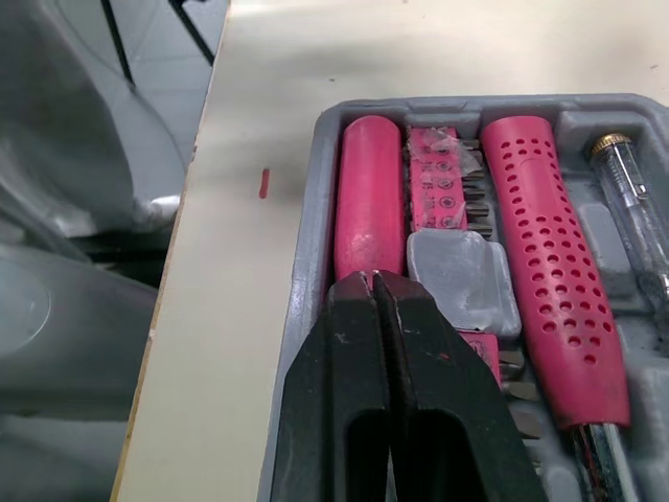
From the camera's viewpoint, is pixel (182, 313) closer in than pixel (276, 93)?
Answer: yep
Which is nearer in depth, pixel (335, 341) or pixel (453, 101)? Reply in plain English.
Answer: When pixel (335, 341) and pixel (453, 101) are compared by distance to the camera, the closer is pixel (335, 341).
Who's closer to the camera, pixel (333, 270) or pixel (574, 341)? Reply in plain English.
Answer: The nearer to the camera, of pixel (333, 270) and pixel (574, 341), is pixel (574, 341).
Kindly provide the distance between pixel (276, 93) and pixel (182, 313). Reply in plain English.
Answer: The real-world distance between pixel (276, 93) and pixel (182, 313) is approximately 114 millimetres.
Work out how far pixel (511, 274) is from the camera's viewpoint. Reply in plain English.
Answer: The depth of pixel (511, 274) is 114 millimetres.
how far apart pixel (333, 270) and pixel (574, 341)
Reply in plain English.
Answer: A string stretched from pixel (333, 270) to pixel (574, 341) would measure 64 millimetres.
